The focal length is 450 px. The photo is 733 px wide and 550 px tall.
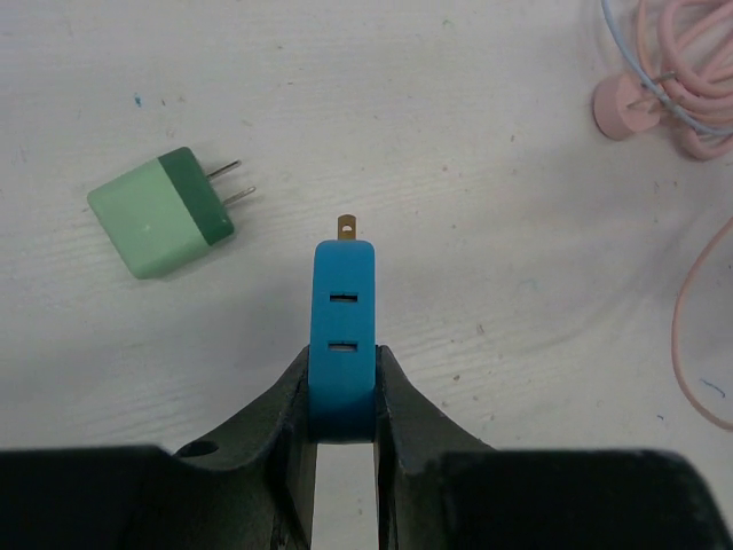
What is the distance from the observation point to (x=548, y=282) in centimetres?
25.1

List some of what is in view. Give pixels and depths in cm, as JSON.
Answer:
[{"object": "blue socket adapter", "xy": [343, 332], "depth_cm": 11.4}, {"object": "pale green plug", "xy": [162, 219], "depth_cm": 17.6}]

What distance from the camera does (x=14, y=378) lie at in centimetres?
18.7

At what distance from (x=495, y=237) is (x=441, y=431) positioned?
0.585 ft

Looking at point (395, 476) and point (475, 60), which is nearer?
point (395, 476)

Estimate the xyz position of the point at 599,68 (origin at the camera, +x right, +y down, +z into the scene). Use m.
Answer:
(0.132, -0.123, 0.258)

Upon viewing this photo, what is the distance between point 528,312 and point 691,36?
0.661ft

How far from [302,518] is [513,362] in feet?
0.554

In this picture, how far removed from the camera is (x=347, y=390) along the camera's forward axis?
0.363 feet

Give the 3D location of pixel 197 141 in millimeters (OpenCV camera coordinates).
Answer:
(-81, -63, 204)

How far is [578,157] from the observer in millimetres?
255

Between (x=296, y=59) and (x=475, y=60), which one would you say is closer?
(x=296, y=59)

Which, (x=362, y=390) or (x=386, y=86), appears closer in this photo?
(x=362, y=390)

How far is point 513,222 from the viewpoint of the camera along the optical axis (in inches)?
9.64

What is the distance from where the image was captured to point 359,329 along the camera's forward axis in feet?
0.375

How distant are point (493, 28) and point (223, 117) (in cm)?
15.2

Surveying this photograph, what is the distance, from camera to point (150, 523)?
0.041 metres

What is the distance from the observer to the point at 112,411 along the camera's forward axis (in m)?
0.196
